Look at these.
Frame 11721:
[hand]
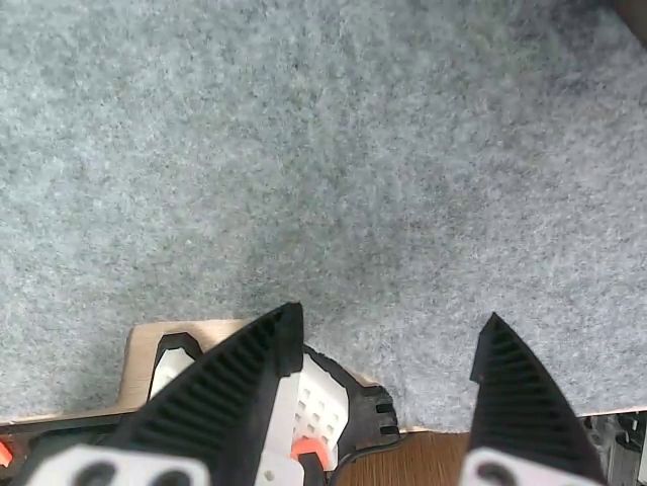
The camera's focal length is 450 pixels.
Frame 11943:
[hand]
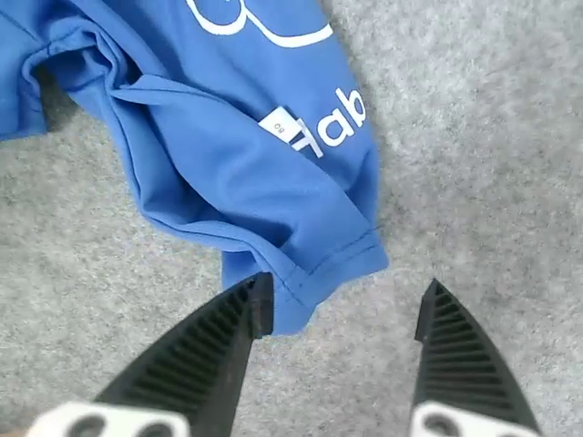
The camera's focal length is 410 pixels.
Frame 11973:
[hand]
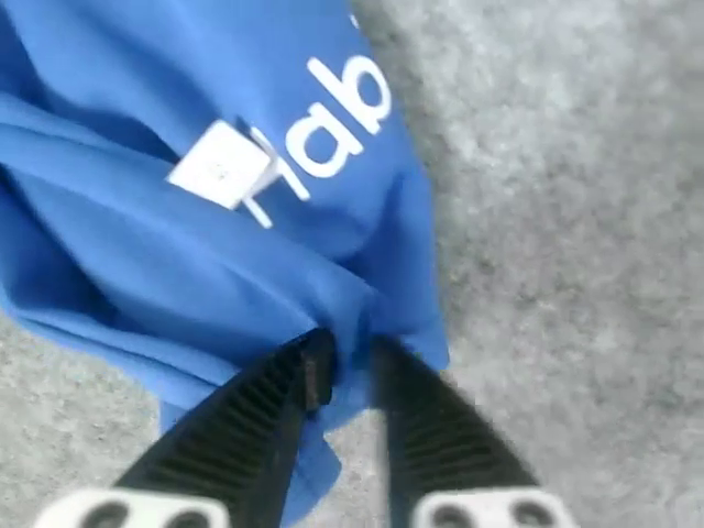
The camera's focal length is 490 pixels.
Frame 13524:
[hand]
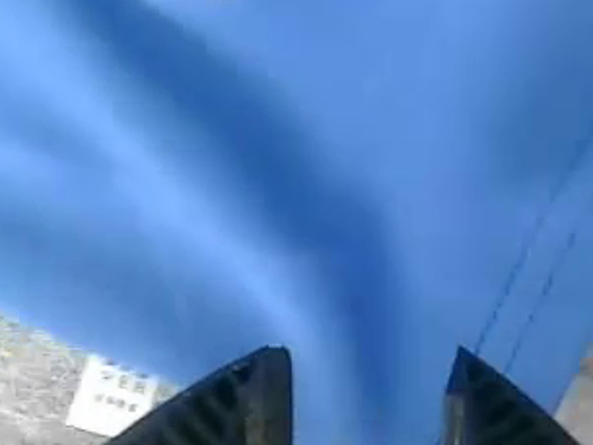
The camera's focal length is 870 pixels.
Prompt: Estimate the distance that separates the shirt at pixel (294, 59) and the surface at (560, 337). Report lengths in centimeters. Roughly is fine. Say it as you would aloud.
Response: seven centimetres

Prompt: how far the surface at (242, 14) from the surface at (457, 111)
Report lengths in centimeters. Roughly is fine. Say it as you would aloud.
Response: four centimetres

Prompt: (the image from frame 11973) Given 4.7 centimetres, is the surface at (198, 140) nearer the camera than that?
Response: no

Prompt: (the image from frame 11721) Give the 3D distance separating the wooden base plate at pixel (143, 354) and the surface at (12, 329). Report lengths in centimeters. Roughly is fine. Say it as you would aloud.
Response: seven centimetres

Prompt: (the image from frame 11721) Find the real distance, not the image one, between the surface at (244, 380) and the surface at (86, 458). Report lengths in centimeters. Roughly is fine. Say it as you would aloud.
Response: three centimetres

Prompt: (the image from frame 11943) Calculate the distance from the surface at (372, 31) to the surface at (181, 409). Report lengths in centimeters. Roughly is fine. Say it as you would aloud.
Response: seventeen centimetres

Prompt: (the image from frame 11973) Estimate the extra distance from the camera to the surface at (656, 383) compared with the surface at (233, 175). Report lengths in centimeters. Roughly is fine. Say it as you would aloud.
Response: four centimetres

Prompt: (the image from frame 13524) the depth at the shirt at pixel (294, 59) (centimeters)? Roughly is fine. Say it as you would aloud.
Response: fourteen centimetres

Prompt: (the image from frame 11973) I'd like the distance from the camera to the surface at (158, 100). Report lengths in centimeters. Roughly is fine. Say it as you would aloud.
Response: eleven centimetres

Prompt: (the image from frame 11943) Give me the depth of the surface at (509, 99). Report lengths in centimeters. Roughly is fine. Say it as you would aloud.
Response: twenty centimetres

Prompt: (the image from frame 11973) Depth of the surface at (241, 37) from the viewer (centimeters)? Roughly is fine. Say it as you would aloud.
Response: eleven centimetres

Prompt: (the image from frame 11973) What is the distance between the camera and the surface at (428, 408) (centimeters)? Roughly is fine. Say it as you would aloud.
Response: ten centimetres

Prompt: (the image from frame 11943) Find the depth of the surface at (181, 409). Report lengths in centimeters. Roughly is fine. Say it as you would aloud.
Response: eight centimetres

